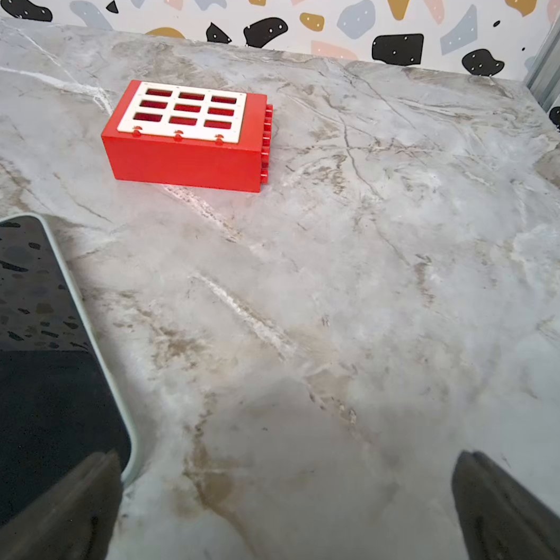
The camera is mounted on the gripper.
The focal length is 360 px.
how do i move the hand so it points straight at the red box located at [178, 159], left/right and up/down
Use centimetres.
=> Left 7.3cm, then up 4.4cm.
Is the phone sitting left or right of the fingertips?
=> Left.
After going 11cm forward, am I still short of the red box? Write 1 for yes and 0 for no.
=> 1
After a 3cm push forward along its pointing axis, is the end effector still shy of the phone? Write 1 for yes and 0 for no.
=> 1
